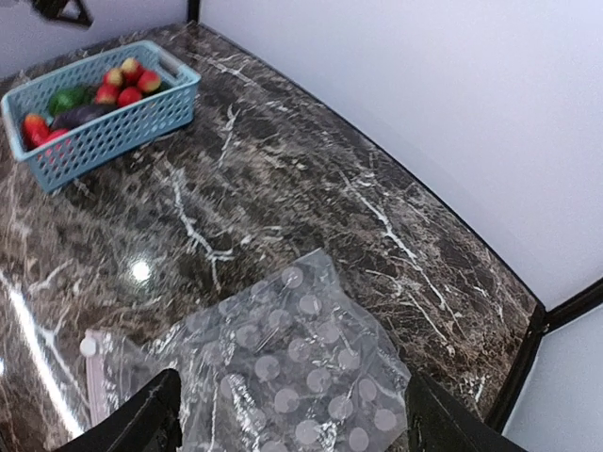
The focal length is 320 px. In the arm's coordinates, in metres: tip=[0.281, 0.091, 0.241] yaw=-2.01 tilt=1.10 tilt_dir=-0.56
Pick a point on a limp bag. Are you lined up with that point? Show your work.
Limp bag: at (287, 367)
Spot straight below the gripper: (241, 418)
Offset right in the picture ≈ 0.046 m
Offset up in the picture ≈ 0.057 m
Picture right, in the arm's axes = (cos(yaw), sin(yaw)) = (cos(-2.01), sin(-2.01)) = (-0.425, -0.905)
Picture up, in the arm's axes = (-sin(yaw), cos(yaw)) = (0.905, -0.425)
Move = offset right · picture right + offset up · picture up = 0.046 · (-0.425, -0.905) + 0.057 · (0.905, -0.425) = (0.032, -0.066) m
Goal = tip + move = (0.281, 0.091) + (0.032, -0.066) = (0.313, 0.025) m
Distance to move = √(0.032² + (-0.066)²) = 0.073 m
Lined up (within 0.02 m)? 0.073 ≥ 0.02, so no
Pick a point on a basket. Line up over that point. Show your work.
Basket: at (97, 141)
Spot straight below the gripper: (241, 418)
Offset right in the picture ≈ -0.237 m
Offset up in the picture ≈ 0.309 m
Picture right, in the arm's axes = (cos(yaw), sin(yaw)) = (cos(-2.01), sin(-2.01)) = (-0.425, -0.905)
Picture up, in the arm's axes = (-sin(yaw), cos(yaw)) = (0.905, -0.425)
Move = offset right · picture right + offset up · picture up = -0.237 · (-0.425, -0.905) + 0.309 · (0.905, -0.425) = (0.380, 0.083) m
Goal = tip + move = (0.281, 0.091) + (0.380, 0.083) = (0.661, 0.174) m
Distance to move = √(0.380² + 0.083²) = 0.389 m
Lined up before the move (within 0.02 m)? 0.389 ≥ 0.02, so no
